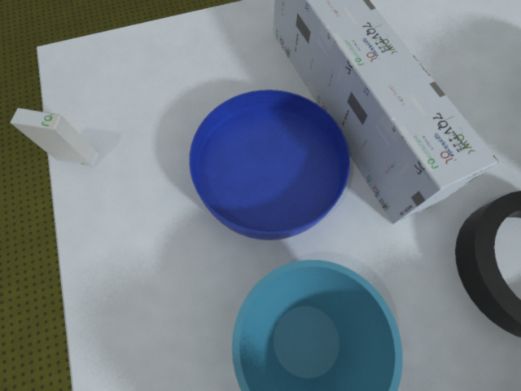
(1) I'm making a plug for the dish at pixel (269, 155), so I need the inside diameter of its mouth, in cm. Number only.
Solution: 11.5
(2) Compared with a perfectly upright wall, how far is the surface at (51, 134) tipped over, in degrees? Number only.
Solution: 0
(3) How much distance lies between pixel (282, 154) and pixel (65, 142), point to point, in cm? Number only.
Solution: 15.9
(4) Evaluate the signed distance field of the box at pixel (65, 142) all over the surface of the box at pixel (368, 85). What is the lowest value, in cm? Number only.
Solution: 18.8
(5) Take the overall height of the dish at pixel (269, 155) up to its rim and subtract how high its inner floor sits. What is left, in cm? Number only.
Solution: 2.1
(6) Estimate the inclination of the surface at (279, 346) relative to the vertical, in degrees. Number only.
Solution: 90
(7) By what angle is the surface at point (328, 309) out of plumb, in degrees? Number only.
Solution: 31
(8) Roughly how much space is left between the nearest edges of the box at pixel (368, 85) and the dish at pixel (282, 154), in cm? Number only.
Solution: 0.8
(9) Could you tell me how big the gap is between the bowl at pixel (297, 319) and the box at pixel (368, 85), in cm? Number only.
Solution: 6.1
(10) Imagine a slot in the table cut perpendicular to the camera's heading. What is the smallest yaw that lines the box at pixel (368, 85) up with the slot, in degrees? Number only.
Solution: 65
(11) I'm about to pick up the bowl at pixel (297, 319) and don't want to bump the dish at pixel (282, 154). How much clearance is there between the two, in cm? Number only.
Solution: 2.7
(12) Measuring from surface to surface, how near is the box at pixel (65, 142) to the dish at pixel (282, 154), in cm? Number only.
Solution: 8.2
